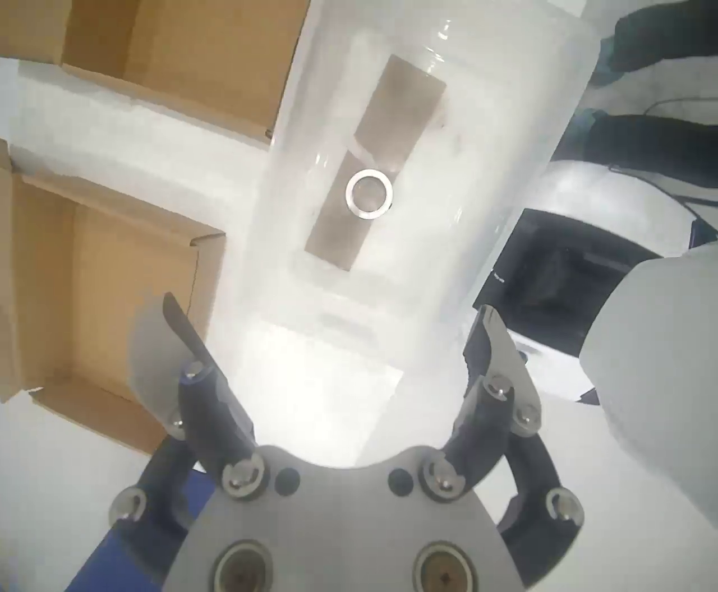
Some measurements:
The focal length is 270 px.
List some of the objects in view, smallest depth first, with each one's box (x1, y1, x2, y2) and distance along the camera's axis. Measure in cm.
1. black and white device: [111, 294, 584, 592]; 5.5 cm
2. brown cardboard strip: [62, 64, 269, 144]; 21.6 cm
3. open cardboard box: [0, 0, 309, 142]; 25.9 cm
4. brown cardboard strip: [305, 55, 446, 271]; 26.4 cm
5. brown cardboard strip: [22, 173, 223, 246]; 26.7 cm
6. translucent plastic bin: [245, 0, 599, 368]; 27.8 cm
7. white ring: [345, 169, 393, 220]; 27.9 cm
8. open cardboard box: [0, 141, 225, 453]; 34.3 cm
9. brown cardboard strip: [32, 377, 167, 454]; 37.5 cm
10. black and white device: [475, 161, 715, 401]; 60.6 cm
11. blue object: [590, 36, 624, 88]; 71.6 cm

